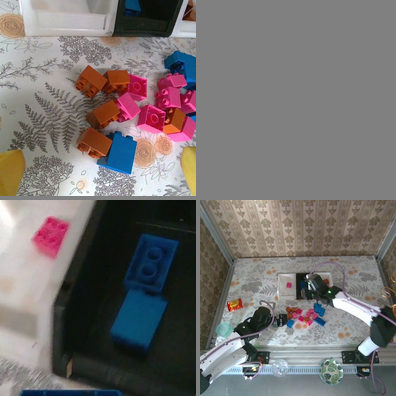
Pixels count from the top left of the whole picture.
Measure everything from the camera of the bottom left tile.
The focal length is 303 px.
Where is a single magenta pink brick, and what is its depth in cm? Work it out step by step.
Location: (51, 236)
Edge pixels: (41, 252), (56, 218)
Span in pixels = sqrt((56 - 41)^2 + (252 - 218)^2) = 37 px
Real span: about 3.5 cm
Depth = focal length * real span / span in pixels = 303 * 3.5 / 37 = 28.7 cm
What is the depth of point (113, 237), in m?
0.25
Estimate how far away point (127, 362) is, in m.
0.26
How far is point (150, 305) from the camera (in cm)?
23.2
